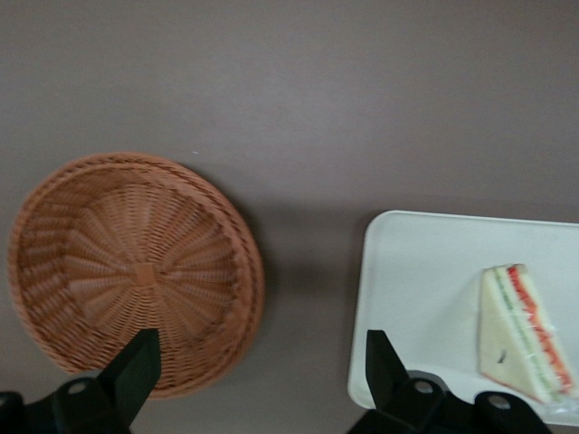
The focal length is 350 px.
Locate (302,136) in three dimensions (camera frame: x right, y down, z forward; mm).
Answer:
(12, -99, 408)

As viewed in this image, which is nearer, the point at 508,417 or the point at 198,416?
the point at 508,417

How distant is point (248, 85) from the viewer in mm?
400

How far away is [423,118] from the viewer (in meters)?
0.400

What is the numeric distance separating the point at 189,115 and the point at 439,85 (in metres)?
0.287

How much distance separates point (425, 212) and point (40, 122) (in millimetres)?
473

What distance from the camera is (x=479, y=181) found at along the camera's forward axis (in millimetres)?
410

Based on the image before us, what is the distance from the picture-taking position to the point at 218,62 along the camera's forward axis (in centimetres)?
39.7

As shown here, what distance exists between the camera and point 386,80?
0.393 metres

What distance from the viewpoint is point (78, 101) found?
0.410 metres

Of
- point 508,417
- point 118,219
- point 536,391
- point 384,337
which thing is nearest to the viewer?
point 508,417

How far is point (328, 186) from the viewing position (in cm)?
41.8

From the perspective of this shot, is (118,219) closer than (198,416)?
Yes

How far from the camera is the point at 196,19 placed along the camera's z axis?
0.389 meters

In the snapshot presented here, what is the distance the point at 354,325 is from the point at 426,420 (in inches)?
14.64

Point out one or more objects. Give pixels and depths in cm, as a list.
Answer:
- sandwich (525,331): 37.7 cm
- cream tray (417,288): 43.5 cm
- reddish-brown woven basket (132,270): 43.4 cm

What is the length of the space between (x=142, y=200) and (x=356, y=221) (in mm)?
257

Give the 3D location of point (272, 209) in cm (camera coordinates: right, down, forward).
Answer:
(-2.3, -1.5, 42.5)
